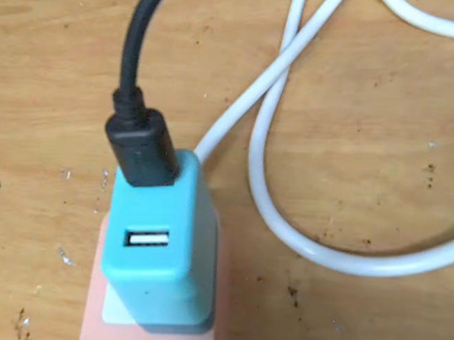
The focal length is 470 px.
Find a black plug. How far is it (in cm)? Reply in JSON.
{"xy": [137, 127], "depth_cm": 11.7}
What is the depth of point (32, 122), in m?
0.277
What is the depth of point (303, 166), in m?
0.213
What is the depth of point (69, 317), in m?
0.205
